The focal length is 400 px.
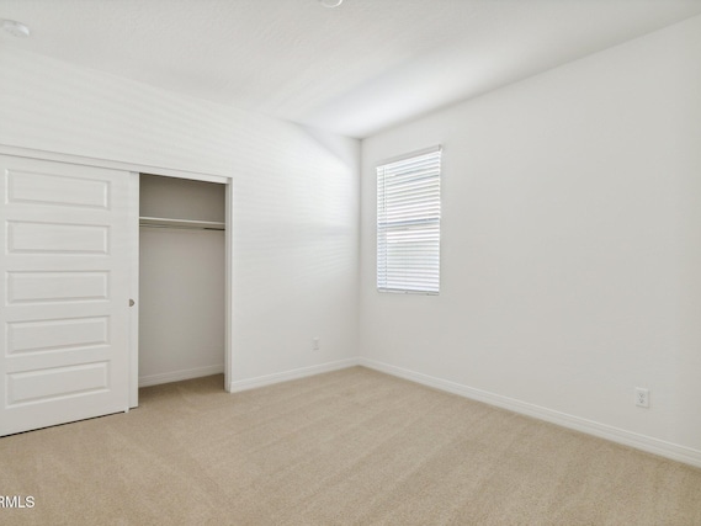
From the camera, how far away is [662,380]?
268 centimetres

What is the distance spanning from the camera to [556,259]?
125 inches

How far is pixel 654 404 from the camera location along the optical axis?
2707 mm

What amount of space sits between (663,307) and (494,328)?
1.22m

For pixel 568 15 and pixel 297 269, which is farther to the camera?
pixel 297 269

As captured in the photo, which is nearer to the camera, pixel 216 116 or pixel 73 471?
pixel 73 471

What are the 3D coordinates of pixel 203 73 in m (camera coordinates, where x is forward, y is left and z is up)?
(3.17, 1.17, 1.51)

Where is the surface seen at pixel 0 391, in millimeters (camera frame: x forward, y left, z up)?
(2783, 2476, -906)

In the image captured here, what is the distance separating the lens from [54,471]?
2.35m

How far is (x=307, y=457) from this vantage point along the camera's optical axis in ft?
8.42

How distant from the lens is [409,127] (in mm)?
4307

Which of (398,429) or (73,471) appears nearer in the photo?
(73,471)

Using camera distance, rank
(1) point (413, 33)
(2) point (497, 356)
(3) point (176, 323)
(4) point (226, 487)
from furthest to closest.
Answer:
(3) point (176, 323), (2) point (497, 356), (1) point (413, 33), (4) point (226, 487)

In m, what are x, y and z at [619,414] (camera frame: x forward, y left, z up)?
(2.85, -1.86, -1.05)

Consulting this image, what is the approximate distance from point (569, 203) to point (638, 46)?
1.11 metres

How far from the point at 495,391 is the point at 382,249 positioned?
190 centimetres

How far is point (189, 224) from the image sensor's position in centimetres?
403

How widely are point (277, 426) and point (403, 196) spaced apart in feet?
8.60

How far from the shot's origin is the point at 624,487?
2288 millimetres

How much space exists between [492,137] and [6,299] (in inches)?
158

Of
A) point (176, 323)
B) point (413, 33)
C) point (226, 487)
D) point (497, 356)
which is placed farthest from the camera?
point (176, 323)

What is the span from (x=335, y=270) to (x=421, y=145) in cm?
166

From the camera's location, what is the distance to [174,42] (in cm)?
274
